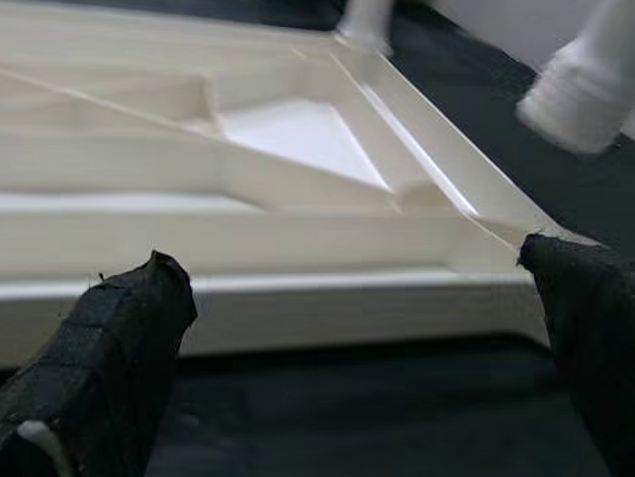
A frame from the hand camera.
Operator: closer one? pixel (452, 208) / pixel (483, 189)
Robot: pixel (452, 208)
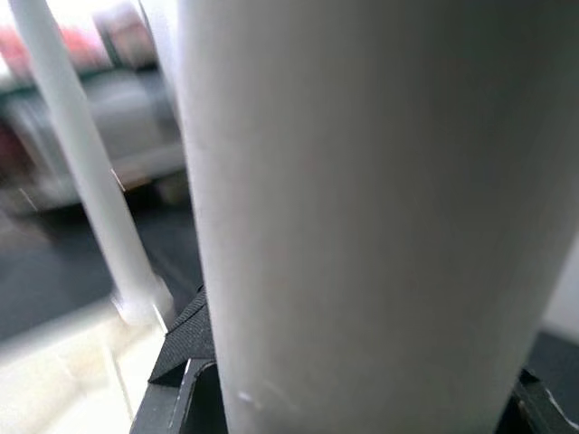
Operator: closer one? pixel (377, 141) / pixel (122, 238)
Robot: pixel (377, 141)
